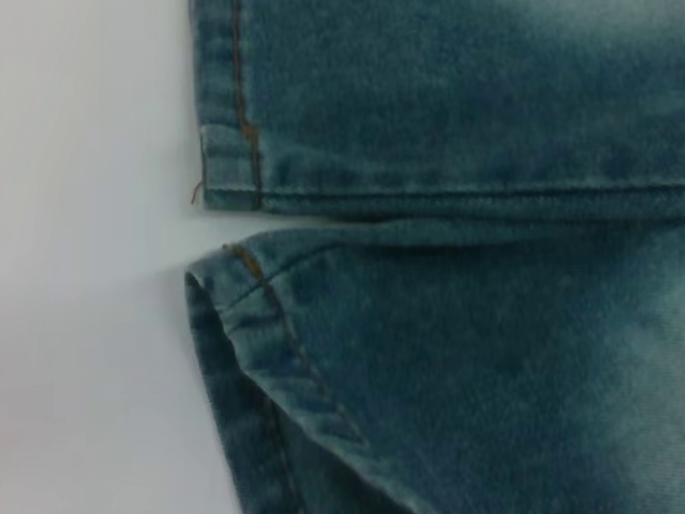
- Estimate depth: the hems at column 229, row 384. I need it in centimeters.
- I'd estimate 25.7 centimeters.
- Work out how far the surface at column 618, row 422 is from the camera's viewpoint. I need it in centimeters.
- Its depth is about 24.6 centimeters.
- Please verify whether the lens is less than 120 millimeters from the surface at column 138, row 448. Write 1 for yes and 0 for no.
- 0
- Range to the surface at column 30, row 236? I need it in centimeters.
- The depth is 27.6 centimeters.
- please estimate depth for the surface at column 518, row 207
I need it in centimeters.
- I'd estimate 25.6 centimeters.
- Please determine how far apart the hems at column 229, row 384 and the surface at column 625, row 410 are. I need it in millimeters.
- It comes to 112 millimeters.
